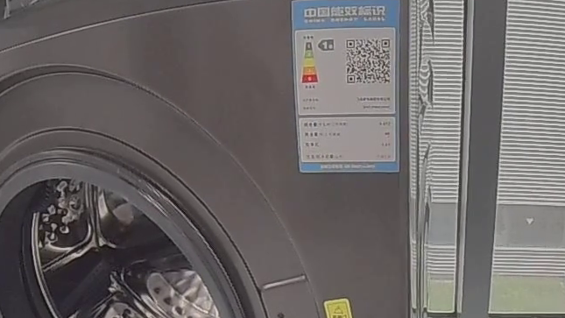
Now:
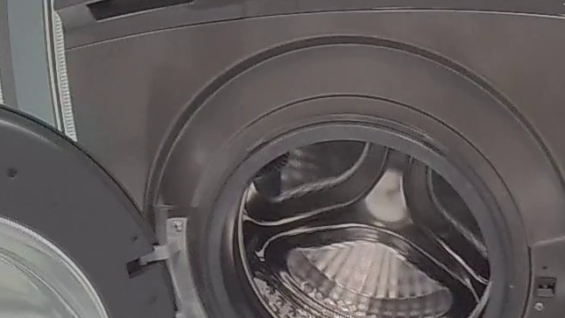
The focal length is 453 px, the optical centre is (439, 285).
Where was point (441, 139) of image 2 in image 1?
[140, 169]
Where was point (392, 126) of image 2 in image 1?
[89, 160]
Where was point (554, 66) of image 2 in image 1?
[234, 64]
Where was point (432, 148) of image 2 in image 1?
[129, 181]
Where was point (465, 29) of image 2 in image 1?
[133, 39]
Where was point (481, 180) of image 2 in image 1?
[188, 214]
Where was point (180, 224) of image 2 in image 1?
out of view
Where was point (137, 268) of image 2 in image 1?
out of view
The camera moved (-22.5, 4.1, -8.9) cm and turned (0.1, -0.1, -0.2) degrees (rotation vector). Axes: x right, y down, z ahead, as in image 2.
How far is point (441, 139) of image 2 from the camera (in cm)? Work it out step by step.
Match in image 1: (140, 169)
Lens distortion: too large to triangulate
Depth ≈ 38.8 cm
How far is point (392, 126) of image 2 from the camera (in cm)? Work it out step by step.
Match in image 1: (89, 160)
Lens distortion: too large to triangulate
Depth ≈ 37.9 cm
